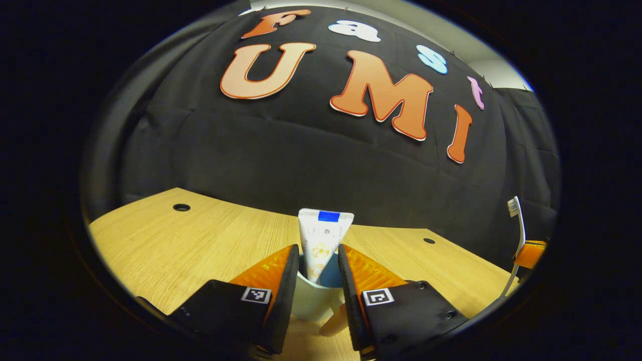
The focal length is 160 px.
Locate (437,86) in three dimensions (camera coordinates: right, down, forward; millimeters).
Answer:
(533, -510, 449)

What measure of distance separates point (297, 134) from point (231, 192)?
31.7 cm

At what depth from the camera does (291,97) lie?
1.423ft

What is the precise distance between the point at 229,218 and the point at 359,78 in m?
0.664

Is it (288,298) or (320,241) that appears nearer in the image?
(288,298)

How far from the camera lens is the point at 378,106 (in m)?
0.465

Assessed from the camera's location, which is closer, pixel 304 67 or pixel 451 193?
pixel 304 67

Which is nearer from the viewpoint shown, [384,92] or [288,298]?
[288,298]

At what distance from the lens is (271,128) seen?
1.497 feet

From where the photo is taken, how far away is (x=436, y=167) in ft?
1.820

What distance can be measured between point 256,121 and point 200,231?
0.395m

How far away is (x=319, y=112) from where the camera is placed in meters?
0.457

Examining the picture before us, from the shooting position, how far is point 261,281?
79mm

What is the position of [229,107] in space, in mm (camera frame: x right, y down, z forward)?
(-306, -297, 416)

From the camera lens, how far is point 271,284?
0.251ft

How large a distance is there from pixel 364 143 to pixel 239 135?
1.356 feet

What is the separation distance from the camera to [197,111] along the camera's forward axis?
397mm
